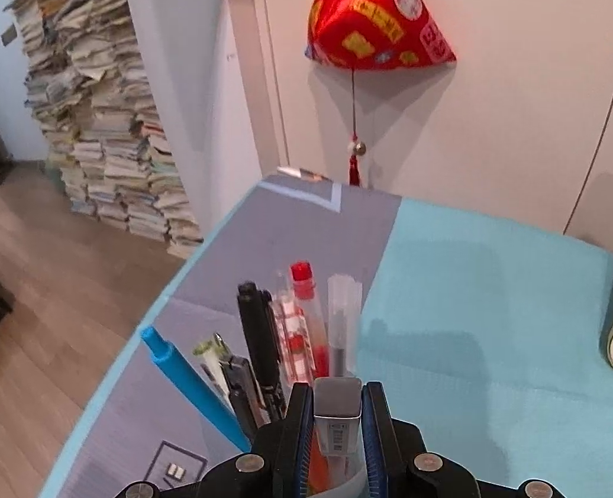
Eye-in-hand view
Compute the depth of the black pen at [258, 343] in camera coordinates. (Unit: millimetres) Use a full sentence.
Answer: The black pen at [258, 343] lies at roughly 146mm from the camera.
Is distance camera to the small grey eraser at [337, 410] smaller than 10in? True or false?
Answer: true
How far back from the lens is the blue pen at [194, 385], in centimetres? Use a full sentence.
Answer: In this image, the depth of the blue pen at [194, 385] is roughly 12.9cm.
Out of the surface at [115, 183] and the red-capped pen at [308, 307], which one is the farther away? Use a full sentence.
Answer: Between the red-capped pen at [308, 307] and the surface at [115, 183], the one that lies farther from the camera is the surface at [115, 183].
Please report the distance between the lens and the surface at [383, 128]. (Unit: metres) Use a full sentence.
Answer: From the viewpoint of this photo, the surface at [383, 128] is 0.558m away.
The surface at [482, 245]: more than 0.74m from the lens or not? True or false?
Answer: false
